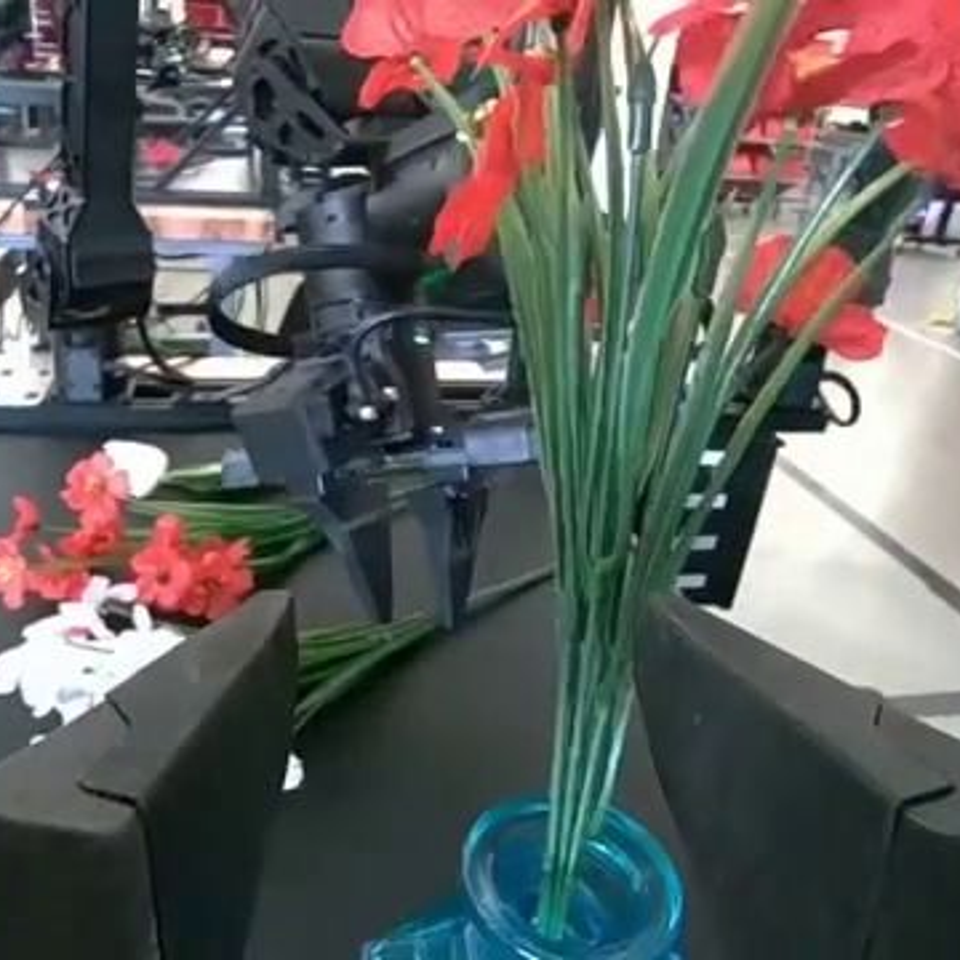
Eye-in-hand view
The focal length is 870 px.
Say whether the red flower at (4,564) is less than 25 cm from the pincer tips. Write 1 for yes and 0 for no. 0
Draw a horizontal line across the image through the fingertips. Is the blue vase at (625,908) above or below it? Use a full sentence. In the image, the blue vase at (625,908) is below the fingertips.
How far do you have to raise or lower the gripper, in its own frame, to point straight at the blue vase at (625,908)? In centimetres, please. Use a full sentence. The up/down offset of the blue vase at (625,908) from the tool axis, in the gripper frame, is 9.0 cm down.
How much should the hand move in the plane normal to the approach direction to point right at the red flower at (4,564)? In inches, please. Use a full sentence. Aligning the claw with the red flower at (4,564) in gripper coordinates takes 8.2 in left and 5.0 in down.
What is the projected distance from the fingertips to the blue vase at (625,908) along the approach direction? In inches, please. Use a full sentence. Moving straight along its axis, the tool tip reaches the level of the blue vase at (625,908) after 1.7 in.
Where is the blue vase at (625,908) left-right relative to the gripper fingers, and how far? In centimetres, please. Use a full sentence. The TCP must translate sideways to align with the blue vase at (625,908), by 3.8 cm right.
